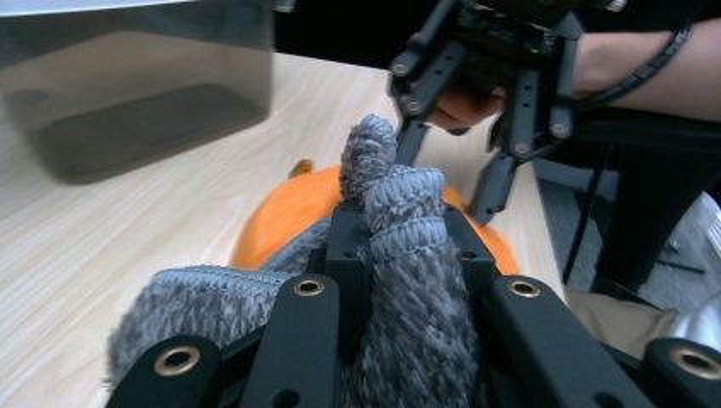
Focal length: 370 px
What distance separates the spot at x=111, y=174 from the camera? Tell me briefly.
Looks like 28.6 cm.
Which is nearer to the camera, would you say: the spot at x=189, y=29 or the spot at x=323, y=164? Tell me briefly.
The spot at x=189, y=29 is closer.
The spot at x=380, y=296 nearer to the lens than the spot at x=133, y=72? (Y/N)
Y
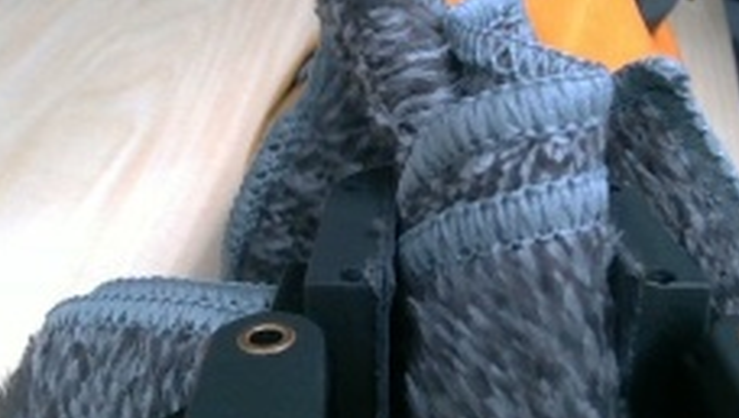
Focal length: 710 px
What distance separates the spot at x=115, y=345 from the camera? Tell me briefly.
Looks like 8.7 cm.
Which is nearer to the camera, would you say: the spot at x=429, y=354 or the spot at x=170, y=247? Tell me briefly.
The spot at x=429, y=354 is closer.
The spot at x=27, y=186 nearer to the lens than the spot at x=358, y=225? (Y/N)
N
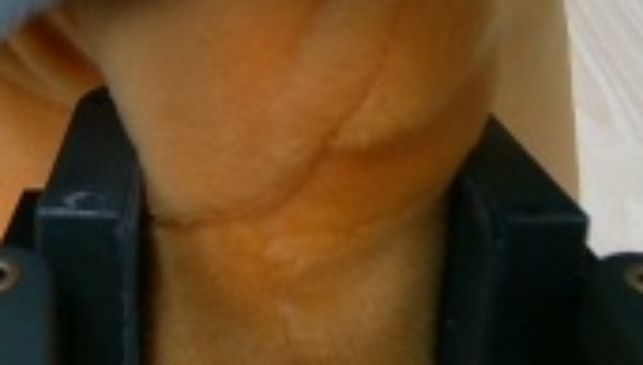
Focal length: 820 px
What distance separates the spot at x=423, y=24 from the camera? Tell me briefly.
Looks like 7.7 cm.
